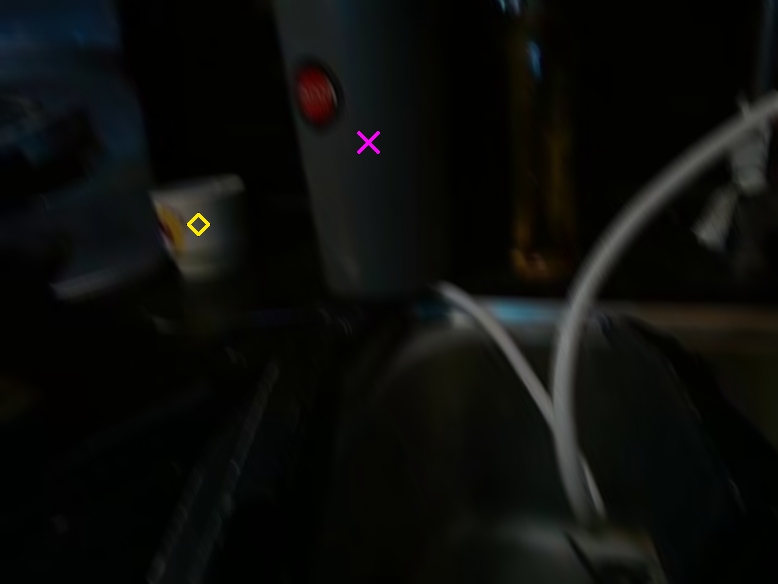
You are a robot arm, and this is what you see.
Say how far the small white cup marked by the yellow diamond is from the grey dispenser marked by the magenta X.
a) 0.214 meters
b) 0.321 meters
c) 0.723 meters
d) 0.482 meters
a

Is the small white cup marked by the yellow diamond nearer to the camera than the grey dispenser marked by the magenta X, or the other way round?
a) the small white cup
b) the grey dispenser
b

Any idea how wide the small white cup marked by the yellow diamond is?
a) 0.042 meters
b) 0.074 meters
b

